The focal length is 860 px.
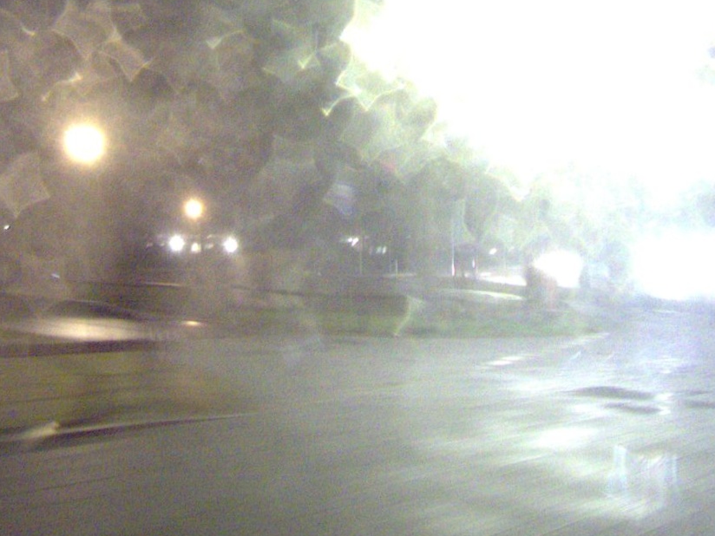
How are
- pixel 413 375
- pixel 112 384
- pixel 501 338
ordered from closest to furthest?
pixel 112 384 < pixel 413 375 < pixel 501 338

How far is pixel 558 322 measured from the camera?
1726 cm

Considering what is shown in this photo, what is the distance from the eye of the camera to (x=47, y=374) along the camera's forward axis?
865cm

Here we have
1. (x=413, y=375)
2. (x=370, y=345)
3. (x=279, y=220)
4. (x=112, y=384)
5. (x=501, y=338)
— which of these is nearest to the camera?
(x=112, y=384)

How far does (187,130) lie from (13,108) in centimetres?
1297

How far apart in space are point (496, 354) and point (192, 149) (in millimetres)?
28739

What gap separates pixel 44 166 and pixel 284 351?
1486 inches

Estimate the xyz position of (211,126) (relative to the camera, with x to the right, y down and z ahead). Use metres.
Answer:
(-7.17, -6.72, 41.60)

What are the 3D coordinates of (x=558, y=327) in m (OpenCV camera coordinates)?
(3.60, 1.05, 16.92)

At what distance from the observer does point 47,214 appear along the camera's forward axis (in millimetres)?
40426

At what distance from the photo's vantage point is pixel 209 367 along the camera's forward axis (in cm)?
1025

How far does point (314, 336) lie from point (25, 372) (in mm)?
6818

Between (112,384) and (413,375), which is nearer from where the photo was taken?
(112,384)

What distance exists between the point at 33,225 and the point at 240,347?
3749 centimetres

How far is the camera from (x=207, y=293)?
77.3 feet

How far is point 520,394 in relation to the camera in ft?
30.6

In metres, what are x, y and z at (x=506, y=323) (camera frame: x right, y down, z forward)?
(2.72, 0.99, 17.17)

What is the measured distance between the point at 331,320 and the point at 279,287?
11.1 feet

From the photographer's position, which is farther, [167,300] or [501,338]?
[167,300]

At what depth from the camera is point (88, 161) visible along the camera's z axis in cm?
4433

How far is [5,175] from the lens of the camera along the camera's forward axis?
48.0 metres

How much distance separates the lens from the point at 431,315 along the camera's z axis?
18411 millimetres

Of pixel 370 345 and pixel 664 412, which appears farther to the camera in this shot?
pixel 370 345
